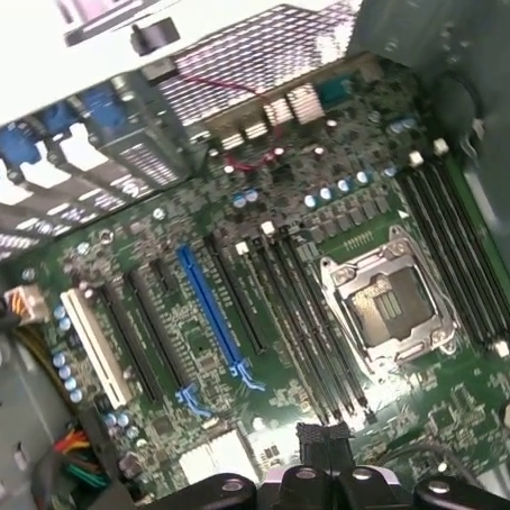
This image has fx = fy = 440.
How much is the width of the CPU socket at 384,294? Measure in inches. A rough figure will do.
3 in
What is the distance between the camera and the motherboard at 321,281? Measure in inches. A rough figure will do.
13 in
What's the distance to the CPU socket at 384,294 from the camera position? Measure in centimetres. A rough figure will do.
32 cm
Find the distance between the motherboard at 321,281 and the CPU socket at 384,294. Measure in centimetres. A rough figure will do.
5 cm
